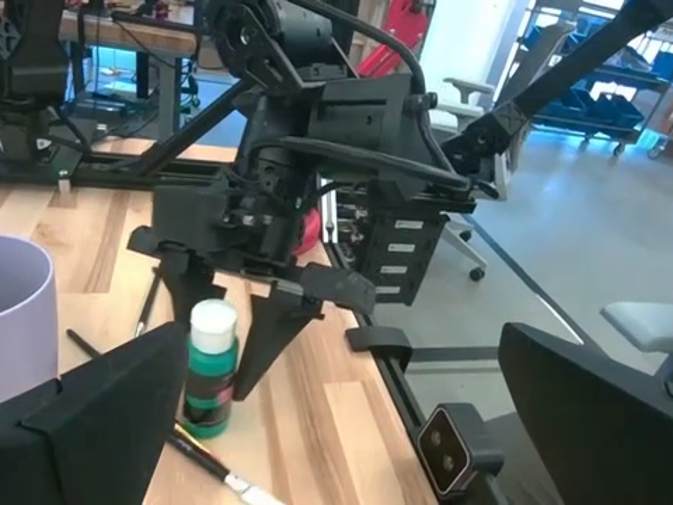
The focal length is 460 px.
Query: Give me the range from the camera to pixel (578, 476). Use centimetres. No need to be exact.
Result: Roughly 8 centimetres from the viewpoint.
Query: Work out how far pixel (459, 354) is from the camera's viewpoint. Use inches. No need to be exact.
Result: About 69 inches from the camera.
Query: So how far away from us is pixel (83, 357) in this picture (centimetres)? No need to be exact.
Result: The camera is 34 centimetres from pixel (83, 357).
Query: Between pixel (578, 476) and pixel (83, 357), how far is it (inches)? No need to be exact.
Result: Somewhere around 14 inches.
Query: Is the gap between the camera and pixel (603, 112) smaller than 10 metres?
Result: yes
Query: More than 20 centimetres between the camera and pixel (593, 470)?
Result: no
